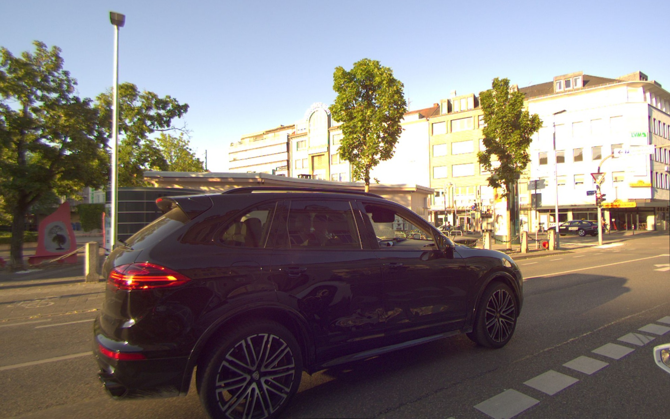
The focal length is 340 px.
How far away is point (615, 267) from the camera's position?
10010 millimetres

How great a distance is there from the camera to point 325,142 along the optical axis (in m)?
60.6

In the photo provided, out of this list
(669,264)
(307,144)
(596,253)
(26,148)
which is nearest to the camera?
(669,264)

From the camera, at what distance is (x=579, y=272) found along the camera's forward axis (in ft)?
30.5

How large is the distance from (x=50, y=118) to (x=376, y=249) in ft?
45.8

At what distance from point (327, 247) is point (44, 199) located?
2418 inches

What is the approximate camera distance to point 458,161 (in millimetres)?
49248

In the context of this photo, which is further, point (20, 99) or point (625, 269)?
point (20, 99)

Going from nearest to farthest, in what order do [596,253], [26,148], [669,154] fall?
[26,148]
[596,253]
[669,154]

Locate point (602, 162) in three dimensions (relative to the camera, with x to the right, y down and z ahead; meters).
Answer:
(31.06, -5.59, 40.24)

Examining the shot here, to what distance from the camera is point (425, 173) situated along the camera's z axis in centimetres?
5169

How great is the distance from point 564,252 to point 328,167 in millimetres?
47389

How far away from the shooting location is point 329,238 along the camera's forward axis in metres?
2.90

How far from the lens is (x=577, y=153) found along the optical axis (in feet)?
154

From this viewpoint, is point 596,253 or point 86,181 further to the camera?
point 596,253

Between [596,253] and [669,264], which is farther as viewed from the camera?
[596,253]

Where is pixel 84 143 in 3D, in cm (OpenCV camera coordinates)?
(-887, -231, 1202)

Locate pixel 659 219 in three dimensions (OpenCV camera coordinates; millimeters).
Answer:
(39399, 862, 42112)

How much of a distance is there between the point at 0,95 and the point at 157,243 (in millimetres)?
16497

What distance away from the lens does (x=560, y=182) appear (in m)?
42.7

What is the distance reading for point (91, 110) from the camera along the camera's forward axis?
12.5 metres

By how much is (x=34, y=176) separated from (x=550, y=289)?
1629cm

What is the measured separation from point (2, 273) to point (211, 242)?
12662mm
